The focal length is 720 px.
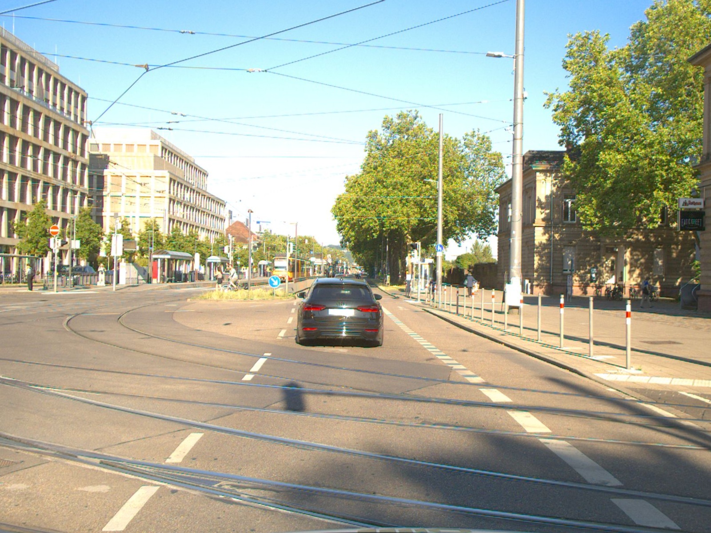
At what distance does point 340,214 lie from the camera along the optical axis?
78.6 metres

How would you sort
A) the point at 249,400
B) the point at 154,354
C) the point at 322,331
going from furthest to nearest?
the point at 322,331, the point at 154,354, the point at 249,400

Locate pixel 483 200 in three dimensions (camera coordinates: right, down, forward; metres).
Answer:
(13.82, -6.83, 77.26)

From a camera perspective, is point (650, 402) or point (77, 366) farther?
point (77, 366)

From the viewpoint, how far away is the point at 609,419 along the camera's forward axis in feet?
24.9

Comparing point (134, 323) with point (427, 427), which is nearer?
point (427, 427)

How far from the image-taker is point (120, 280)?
60.0 meters

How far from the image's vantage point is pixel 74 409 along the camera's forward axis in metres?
7.82

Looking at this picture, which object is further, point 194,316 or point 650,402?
point 194,316

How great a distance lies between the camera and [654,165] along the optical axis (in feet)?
151

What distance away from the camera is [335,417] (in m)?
7.58

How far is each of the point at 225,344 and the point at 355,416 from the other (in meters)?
8.00

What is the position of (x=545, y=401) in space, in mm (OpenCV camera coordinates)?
(2323, 1571, 8722)

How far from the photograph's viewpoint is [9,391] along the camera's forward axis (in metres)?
9.10

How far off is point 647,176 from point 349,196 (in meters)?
35.5

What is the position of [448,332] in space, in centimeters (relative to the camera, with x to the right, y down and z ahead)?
(271, 181, 2079)

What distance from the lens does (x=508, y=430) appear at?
7107mm

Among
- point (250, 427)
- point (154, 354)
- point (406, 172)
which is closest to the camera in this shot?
point (250, 427)

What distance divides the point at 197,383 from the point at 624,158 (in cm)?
4138

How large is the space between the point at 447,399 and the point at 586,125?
164 ft

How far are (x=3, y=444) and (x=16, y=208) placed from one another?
262 ft

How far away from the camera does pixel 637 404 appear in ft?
27.9

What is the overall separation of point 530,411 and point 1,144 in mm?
79118
